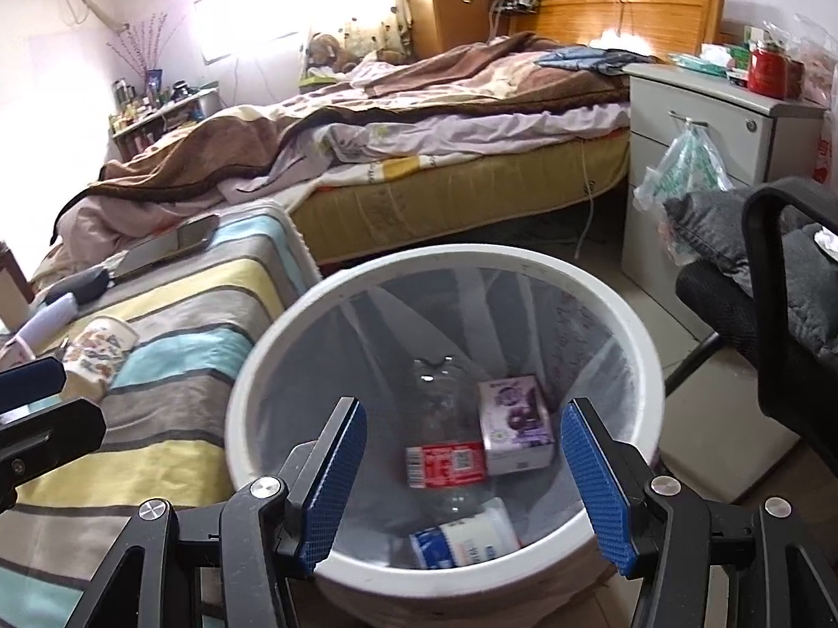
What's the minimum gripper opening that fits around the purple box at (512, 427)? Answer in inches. 2.1
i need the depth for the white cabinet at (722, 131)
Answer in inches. 22.6
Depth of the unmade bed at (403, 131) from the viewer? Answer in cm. 87.4
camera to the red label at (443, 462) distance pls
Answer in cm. 27.0
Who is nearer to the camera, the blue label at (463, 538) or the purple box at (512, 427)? blue label
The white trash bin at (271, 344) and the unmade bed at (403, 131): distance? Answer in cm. 76.4
